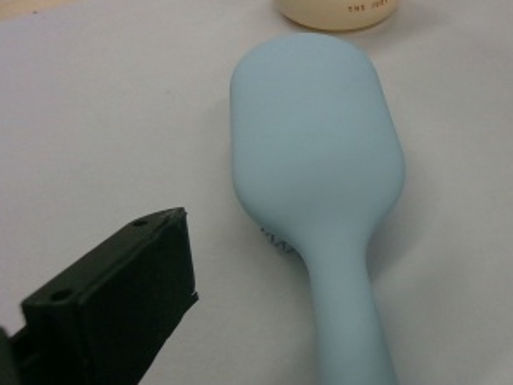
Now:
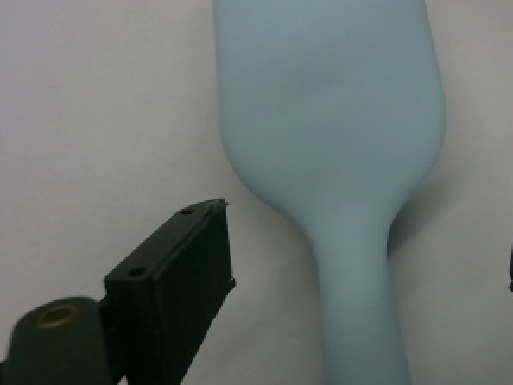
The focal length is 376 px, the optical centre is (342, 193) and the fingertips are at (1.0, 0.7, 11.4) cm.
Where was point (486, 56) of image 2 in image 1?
[434, 136]
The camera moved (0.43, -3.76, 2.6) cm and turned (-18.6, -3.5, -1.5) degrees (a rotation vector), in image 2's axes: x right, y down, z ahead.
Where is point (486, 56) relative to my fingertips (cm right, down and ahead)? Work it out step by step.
In image 1: (434, 136)
Lens distortion: small
With the camera's turn undone = (434, 136) rotated by (18.6, 3.5, 1.5) degrees = (474, 0)
Parallax in y = 0 − 56 = -56 px
Pixels from centre = 0 − 193 = -193 px
Depth = (focal length × move down − pixels from centre × move ahead) ÷ parallax = (376 × (-3.76) − (-193) × 2.6) ÷ (-56) = (-1413.76 − (-501.8)) ÷ (-56) = -911.96 ÷ (-56) = 16.3 cm
Right of the camera = (x − centre x) × depth ÷ focal length = (486 − 342) × 16.3 ÷ 376 = 6.2 cm
Down from the camera = (y − centre y) × depth ÷ focal length = (56 − 193) × 16.3 ÷ 376 = -5.9 cm
From the fingertips = (right, down, depth) − fingertips = (6.2, -5.9, 16.3) − (1.0, 0.7, 11.4) = (5.2, -6.6, 4.9) cm
If I closed now, would that point be between the fingertips? no
